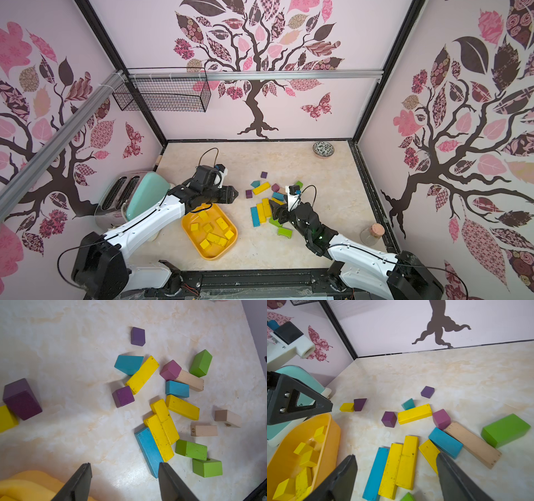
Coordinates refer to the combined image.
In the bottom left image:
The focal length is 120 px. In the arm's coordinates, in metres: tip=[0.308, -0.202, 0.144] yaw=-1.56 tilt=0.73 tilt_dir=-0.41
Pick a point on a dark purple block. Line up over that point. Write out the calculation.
Dark purple block: pixel (22, 400)
Going straight down, the gripper lands at: (99, 445)
Offset right in the image: about -0.112 m
Offset up in the image: about 0.067 m
Image right, in the arm's axes = (cos(yaw), sin(yaw)) = (cos(-1.56), sin(-1.56)) = (0.011, -1.000)
Image up, in the arm's axes = (-sin(yaw), cos(yaw)) = (1.000, 0.011)
Move = offset right * image right + offset up * image up = -0.112 * (0.011, -1.000) + 0.067 * (1.000, 0.011) = (0.066, 0.113) m
Goal = tip + move = (0.308, -0.202) + (0.066, 0.113) = (0.374, -0.089) m
Distance to move = sqrt(0.066^2 + 0.113^2) = 0.131 m
Lined up to begin with (within 0.02 m)? 0.131 >= 0.02, so no
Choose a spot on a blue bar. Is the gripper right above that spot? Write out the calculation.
Blue bar: pixel (149, 450)
Going straight down, the gripper lands at: (99, 445)
Offset right in the image: about 0.097 m
Offset up in the image: about -0.012 m
Image right, in the arm's axes = (cos(yaw), sin(yaw)) = (cos(-1.56), sin(-1.56)) = (0.011, -1.000)
Image up, in the arm's axes = (-sin(yaw), cos(yaw)) = (1.000, 0.011)
Move = offset right * image right + offset up * image up = 0.097 * (0.011, -1.000) + (-0.012) * (1.000, 0.011) = (-0.011, -0.097) m
Goal = tip + move = (0.308, -0.202) + (-0.011, -0.097) = (0.297, -0.299) m
Distance to move = sqrt((-0.011)^2 + (-0.097)^2) = 0.098 m
Lined up (within 0.02 m)? 0.098 >= 0.02, so no
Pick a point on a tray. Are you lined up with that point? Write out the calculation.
Tray: pixel (26, 484)
Going straight down, the gripper lands at: (99, 445)
Offset right in the image: about -0.084 m
Offset up in the image: about -0.022 m
Image right, in the arm's axes = (cos(yaw), sin(yaw)) = (cos(-1.56), sin(-1.56)) = (0.011, -1.000)
Image up, in the arm's axes = (-sin(yaw), cos(yaw)) = (1.000, 0.011)
Move = offset right * image right + offset up * image up = -0.084 * (0.011, -1.000) + (-0.022) * (1.000, 0.011) = (-0.023, 0.084) m
Goal = tip + move = (0.308, -0.202) + (-0.023, 0.084) = (0.285, -0.118) m
Distance to move = sqrt((-0.023)^2 + 0.084^2) = 0.087 m
Lined up (within 0.02 m)? 0.087 >= 0.02, so no
